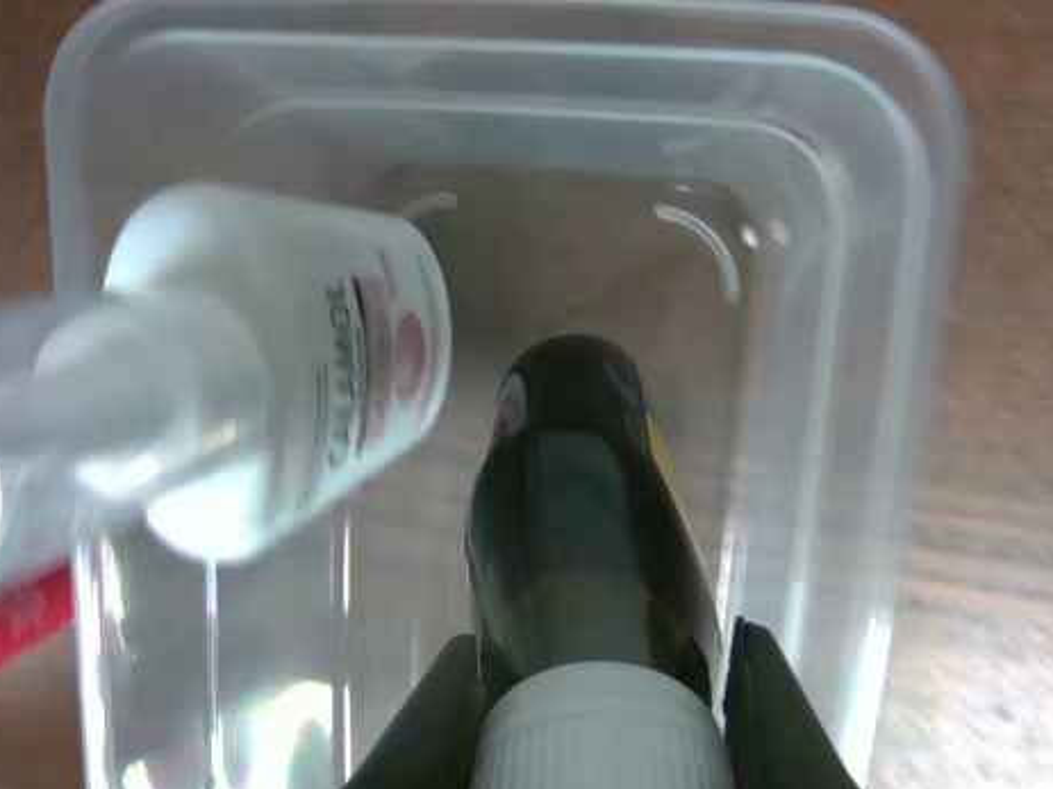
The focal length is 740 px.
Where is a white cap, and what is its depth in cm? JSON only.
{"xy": [603, 746], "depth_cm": 7.3}
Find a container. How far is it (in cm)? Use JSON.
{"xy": [669, 167], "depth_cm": 19.7}
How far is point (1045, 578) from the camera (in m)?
0.205
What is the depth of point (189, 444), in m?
0.102
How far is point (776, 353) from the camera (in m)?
0.203
